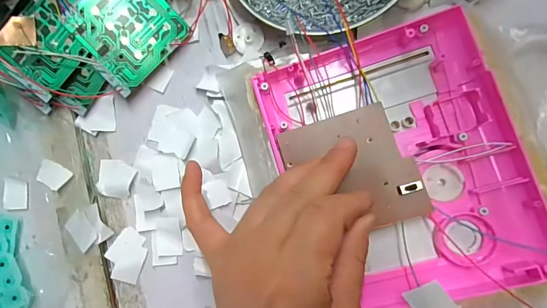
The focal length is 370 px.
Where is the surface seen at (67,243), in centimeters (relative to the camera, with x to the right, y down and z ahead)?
(-16.4, 7.1, 27.4)

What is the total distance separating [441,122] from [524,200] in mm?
62

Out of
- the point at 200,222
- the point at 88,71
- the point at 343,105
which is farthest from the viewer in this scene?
the point at 88,71

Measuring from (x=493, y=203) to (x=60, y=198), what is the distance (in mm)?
303

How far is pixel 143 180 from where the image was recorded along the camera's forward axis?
0.912 feet

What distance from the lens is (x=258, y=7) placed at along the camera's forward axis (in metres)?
0.277

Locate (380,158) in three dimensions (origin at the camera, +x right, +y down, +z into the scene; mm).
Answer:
(64, 3, 240)

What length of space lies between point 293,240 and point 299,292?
24 mm

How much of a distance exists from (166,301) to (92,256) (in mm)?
68

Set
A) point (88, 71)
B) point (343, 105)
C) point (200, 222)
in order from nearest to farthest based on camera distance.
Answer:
1. point (200, 222)
2. point (343, 105)
3. point (88, 71)

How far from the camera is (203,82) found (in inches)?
11.29

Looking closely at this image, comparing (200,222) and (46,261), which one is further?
(46,261)

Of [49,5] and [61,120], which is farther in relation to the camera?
[61,120]

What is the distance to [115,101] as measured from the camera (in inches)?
11.41

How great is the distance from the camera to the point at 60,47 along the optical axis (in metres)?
0.259

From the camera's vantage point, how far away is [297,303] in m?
0.165

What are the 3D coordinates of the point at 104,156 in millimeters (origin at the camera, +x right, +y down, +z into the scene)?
(-138, 2, 286)

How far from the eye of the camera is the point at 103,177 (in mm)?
283

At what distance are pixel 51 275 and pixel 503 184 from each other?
32.0 cm

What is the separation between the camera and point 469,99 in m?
0.244

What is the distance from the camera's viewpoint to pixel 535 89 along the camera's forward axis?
0.272 meters

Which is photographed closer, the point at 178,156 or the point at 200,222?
the point at 200,222

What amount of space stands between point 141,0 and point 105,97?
8.1cm
